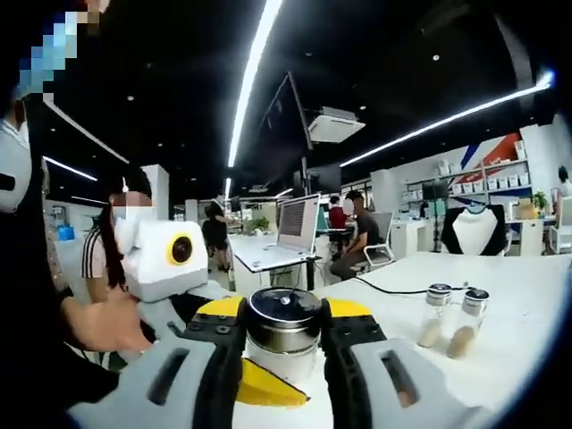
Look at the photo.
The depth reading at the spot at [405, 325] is 32.0 centimeters.
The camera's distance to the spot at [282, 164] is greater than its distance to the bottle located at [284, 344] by 74.4 centimeters.
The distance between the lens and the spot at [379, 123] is 329.9 centimeters.
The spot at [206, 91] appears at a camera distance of 222.0 centimeters.
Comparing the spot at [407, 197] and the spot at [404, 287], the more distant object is the spot at [407, 197].
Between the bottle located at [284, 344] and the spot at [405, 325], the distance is 42.5 centimeters.
